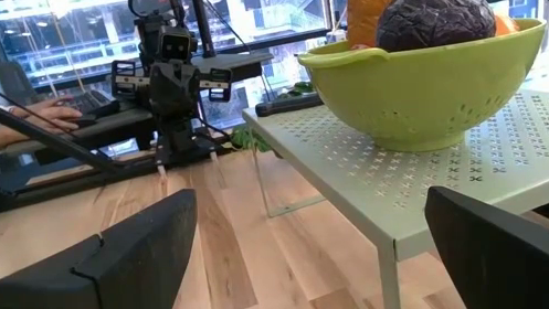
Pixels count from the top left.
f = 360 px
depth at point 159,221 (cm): 8
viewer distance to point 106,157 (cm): 74
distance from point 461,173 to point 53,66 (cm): 401
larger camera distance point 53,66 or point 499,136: point 53,66
